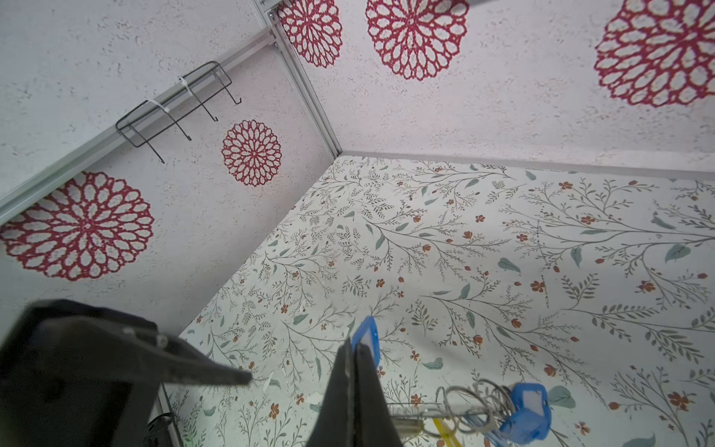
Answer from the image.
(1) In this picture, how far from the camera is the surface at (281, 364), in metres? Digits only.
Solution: 0.432
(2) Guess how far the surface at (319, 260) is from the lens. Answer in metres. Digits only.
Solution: 0.559
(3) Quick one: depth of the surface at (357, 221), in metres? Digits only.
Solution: 0.593
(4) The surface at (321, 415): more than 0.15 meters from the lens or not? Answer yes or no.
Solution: No.
